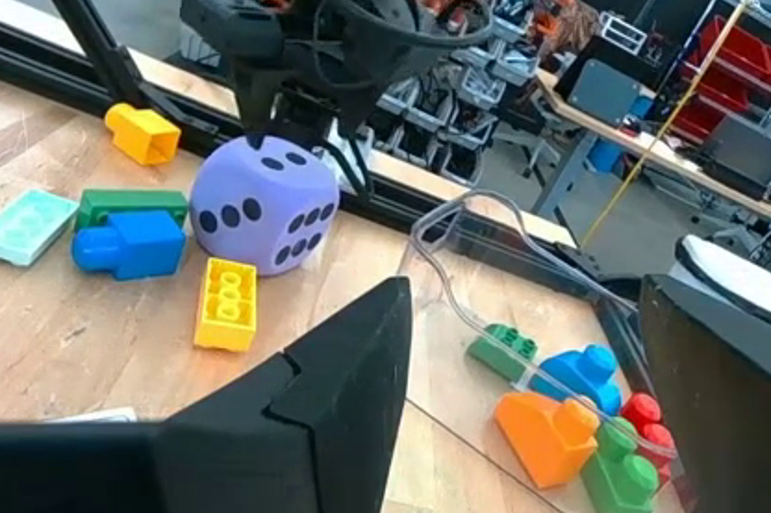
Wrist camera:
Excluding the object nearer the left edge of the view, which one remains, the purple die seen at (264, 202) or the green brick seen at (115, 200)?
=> The purple die
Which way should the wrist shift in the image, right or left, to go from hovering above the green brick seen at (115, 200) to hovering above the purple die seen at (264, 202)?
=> Right
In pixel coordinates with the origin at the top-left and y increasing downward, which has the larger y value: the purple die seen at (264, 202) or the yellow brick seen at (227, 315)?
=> The yellow brick
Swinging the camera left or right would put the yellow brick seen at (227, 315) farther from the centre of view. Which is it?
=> Right
